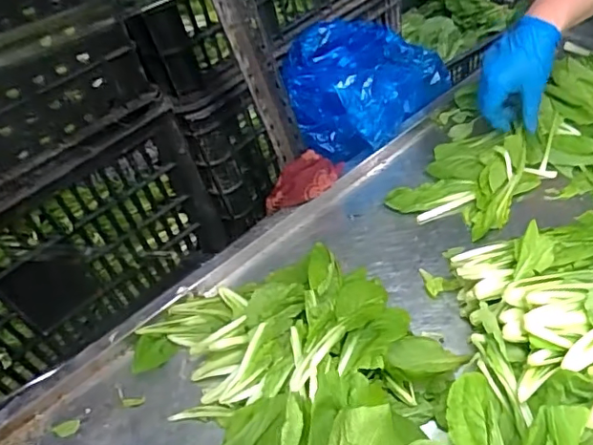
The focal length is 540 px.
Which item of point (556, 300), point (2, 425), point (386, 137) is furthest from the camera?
point (386, 137)

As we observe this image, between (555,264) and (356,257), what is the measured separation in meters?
0.250

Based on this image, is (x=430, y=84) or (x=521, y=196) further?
(x=430, y=84)

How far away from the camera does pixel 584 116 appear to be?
0.742 m

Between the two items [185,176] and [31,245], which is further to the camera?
[185,176]

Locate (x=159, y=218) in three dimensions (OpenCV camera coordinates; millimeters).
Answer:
(-190, -2, 816)

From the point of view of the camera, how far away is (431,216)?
2.296 feet

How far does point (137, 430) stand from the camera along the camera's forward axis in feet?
1.838

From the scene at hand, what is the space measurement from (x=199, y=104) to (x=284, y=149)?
139 millimetres

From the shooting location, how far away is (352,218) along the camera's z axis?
28.53 inches

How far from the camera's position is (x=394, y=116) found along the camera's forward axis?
79.1 centimetres

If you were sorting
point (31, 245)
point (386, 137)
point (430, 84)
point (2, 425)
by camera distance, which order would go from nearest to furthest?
1. point (2, 425)
2. point (31, 245)
3. point (386, 137)
4. point (430, 84)

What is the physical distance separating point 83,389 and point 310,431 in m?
0.386

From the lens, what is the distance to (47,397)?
1.984ft

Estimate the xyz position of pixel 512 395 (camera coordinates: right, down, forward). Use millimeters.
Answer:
(189, 152, 433)

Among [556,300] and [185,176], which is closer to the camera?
[556,300]

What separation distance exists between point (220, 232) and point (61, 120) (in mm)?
306

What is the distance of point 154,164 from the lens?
76.7 centimetres

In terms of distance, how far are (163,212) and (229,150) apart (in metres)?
0.134

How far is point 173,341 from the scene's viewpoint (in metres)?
0.626

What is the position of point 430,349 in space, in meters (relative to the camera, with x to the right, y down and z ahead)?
(0.141, 0.134, 0.541)

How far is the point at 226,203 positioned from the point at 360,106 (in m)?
0.273

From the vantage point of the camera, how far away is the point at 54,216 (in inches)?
27.61
